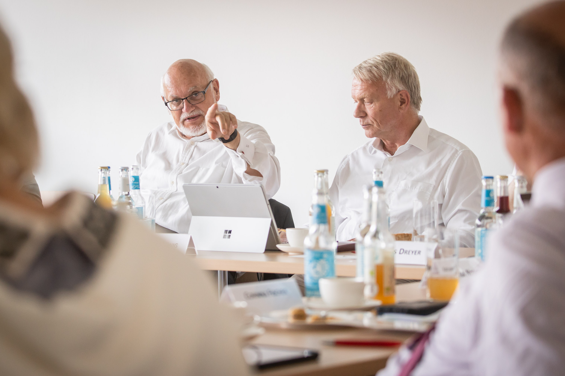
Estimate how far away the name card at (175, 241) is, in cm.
379.9
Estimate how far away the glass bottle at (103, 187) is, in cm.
396.1
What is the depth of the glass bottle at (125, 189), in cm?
395.1
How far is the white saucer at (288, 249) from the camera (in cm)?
381.8
